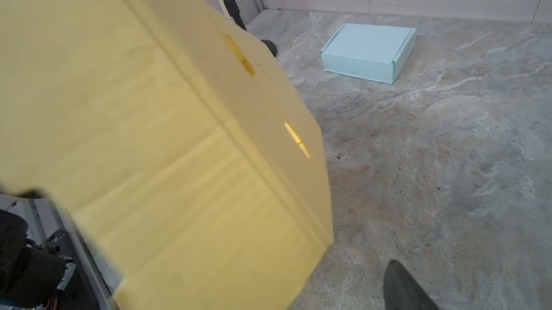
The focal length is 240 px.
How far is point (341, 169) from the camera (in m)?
0.366
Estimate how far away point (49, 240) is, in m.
0.426
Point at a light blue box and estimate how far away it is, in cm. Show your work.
Pixel: (366, 51)
Edges: (361, 78), (371, 24)
Apparent size = sqrt((371 - 361)**2 + (78 - 24)**2) = 55 px
Real size ~ 11.4 cm
Distance = focal length * real size / apparent size = 240 * 11.4 / 55 = 49.7 cm
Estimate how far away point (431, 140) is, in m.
0.355
